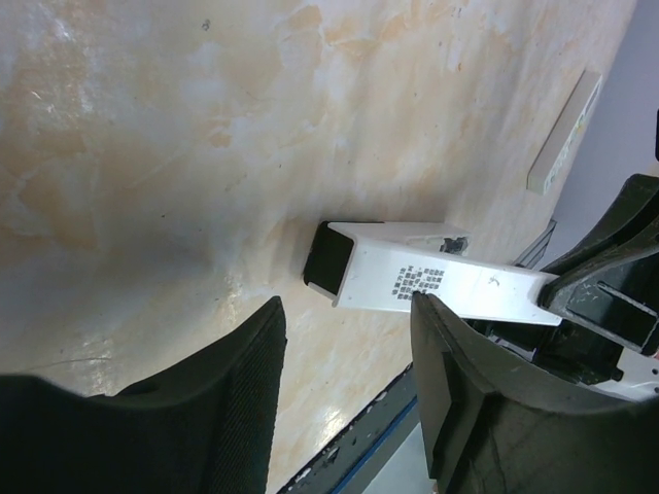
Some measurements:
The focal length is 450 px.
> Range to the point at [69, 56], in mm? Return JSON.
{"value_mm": 89}
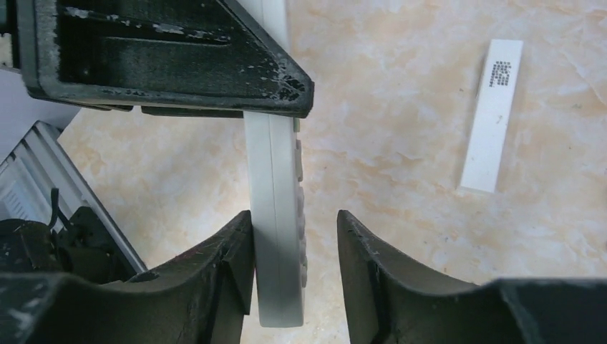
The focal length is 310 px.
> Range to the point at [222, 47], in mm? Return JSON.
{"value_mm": 106}
